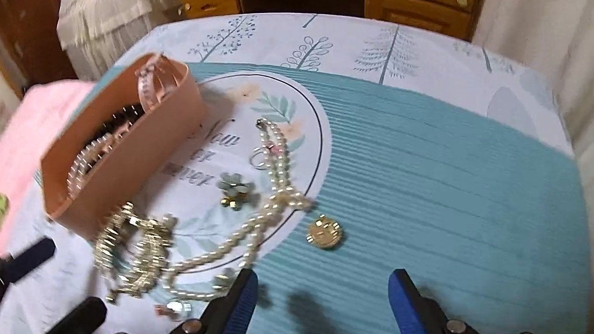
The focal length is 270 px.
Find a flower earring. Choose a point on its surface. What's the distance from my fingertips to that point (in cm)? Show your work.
Where the fingertips would meet: pixel (325, 277), depth ≈ 12.9 cm
Flower earring: pixel (236, 192), depth ≈ 16.7 cm
Ahead = object depth - fingertip depth = 16.7 - 12.9 = 3.8 cm
Right of the fingertips ≈ -5.8 cm
Down from the fingertips ≈ -4.4 cm
Total distance = √(ahead² + right² + down²) = √(3.8² + (-5.8)² + (-4.4)²) = 8.2 cm
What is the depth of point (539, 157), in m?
0.17
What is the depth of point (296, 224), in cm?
16.1
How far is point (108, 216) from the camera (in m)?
0.16
